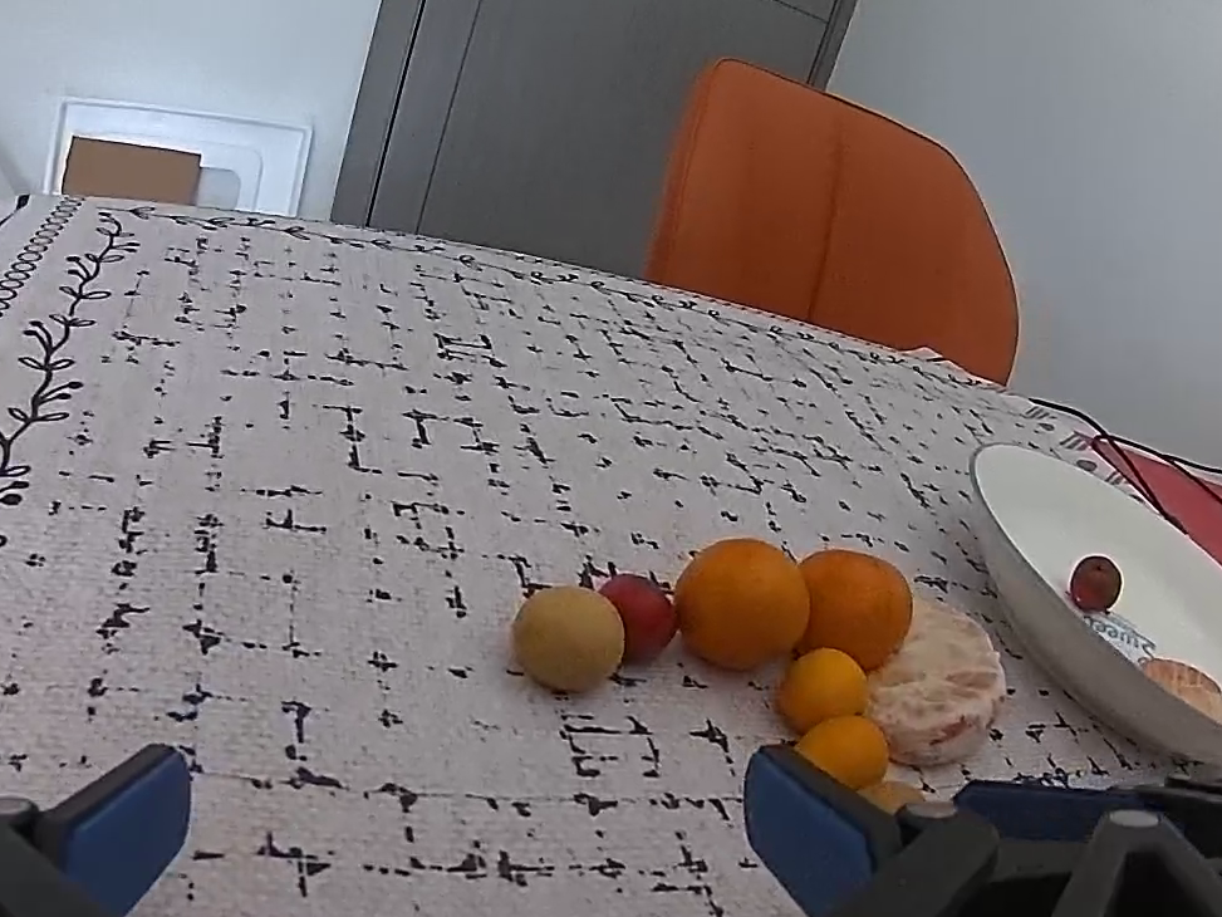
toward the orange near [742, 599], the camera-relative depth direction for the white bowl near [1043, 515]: closer
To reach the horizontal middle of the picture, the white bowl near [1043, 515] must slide left.
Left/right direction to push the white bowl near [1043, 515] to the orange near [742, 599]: left.
